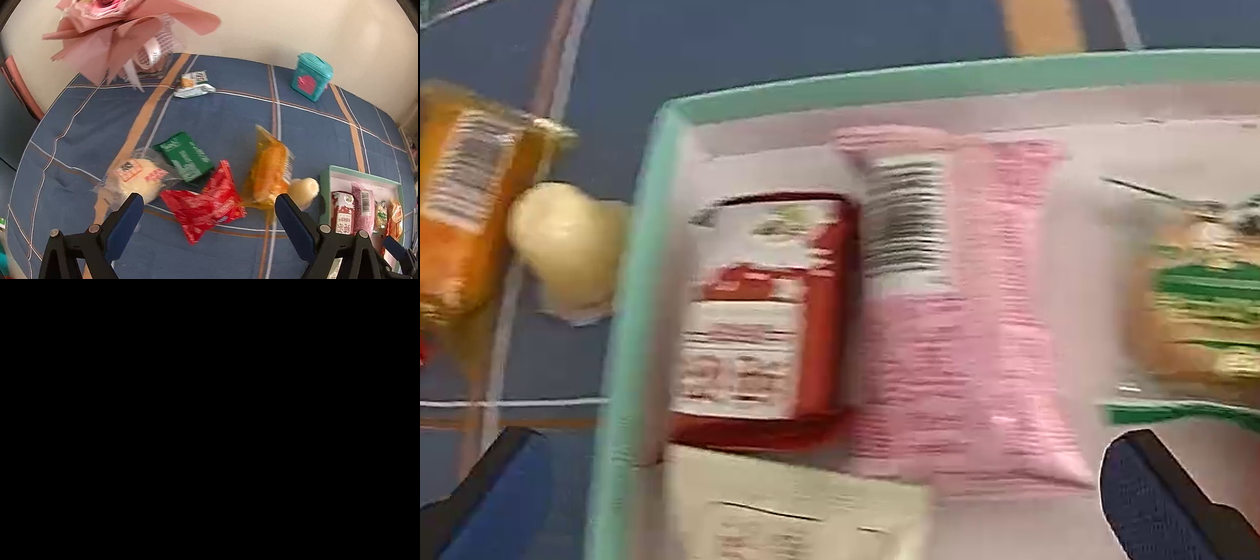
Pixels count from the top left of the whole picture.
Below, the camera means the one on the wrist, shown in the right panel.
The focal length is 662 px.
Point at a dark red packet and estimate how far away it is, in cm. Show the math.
Position in the image: (768, 320)
Edge pixels: (749, 440), (781, 190)
Size in the image = √((781 - 749)² + (440 - 190)²) = 252 px
Physical size ≈ 7.0 cm
Distance from the camera = focal length × physical size / size in the image = 662 × 7.0 / 252 = 18.4 cm
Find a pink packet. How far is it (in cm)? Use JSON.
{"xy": [961, 298], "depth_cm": 14.7}
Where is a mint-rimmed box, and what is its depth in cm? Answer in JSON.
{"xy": [639, 341], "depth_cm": 18.1}
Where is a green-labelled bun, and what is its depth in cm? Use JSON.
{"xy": [1213, 309], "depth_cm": 14.6}
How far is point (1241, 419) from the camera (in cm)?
13.5
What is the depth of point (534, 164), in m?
0.241
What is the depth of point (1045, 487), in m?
0.141
